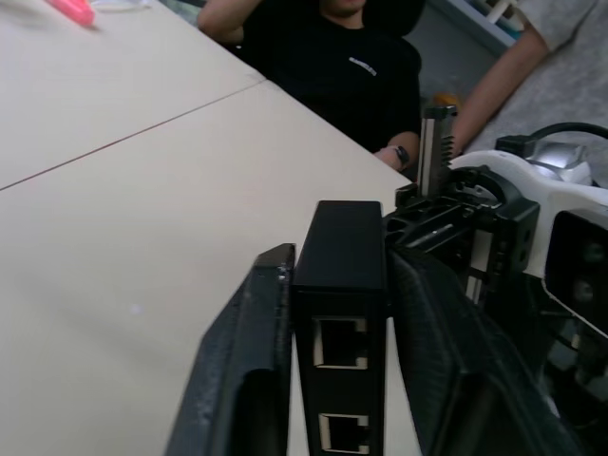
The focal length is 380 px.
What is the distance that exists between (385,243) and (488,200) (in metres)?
0.079

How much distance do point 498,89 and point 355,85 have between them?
0.319 m

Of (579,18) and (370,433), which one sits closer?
(370,433)

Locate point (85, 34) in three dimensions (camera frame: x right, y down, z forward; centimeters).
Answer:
(-23.3, -20.8, 39.5)

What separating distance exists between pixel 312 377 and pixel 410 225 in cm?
7.1

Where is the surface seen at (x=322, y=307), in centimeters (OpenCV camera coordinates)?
(0.4, 1.6, 7.6)

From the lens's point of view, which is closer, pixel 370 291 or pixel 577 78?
pixel 370 291

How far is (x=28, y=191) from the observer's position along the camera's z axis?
0.227 metres

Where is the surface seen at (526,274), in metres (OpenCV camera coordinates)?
(0.092, 0.019, 0.154)

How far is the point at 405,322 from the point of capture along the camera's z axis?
0.253ft

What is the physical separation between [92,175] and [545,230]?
27.5 centimetres

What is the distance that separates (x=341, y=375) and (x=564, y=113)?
904 millimetres

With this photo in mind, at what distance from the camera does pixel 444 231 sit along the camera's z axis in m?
0.137

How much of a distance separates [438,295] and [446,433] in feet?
0.074

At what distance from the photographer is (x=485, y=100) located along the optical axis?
827mm

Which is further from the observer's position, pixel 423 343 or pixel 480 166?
pixel 480 166

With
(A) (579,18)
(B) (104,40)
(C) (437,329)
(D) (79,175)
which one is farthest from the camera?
(A) (579,18)

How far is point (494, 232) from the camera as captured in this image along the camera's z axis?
13.9 centimetres

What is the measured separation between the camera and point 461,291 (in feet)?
0.229

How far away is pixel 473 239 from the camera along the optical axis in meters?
0.145

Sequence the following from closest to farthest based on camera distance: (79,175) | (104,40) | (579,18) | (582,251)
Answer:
(582,251) → (79,175) → (104,40) → (579,18)

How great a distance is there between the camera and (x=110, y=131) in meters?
0.307

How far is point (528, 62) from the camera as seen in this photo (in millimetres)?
794
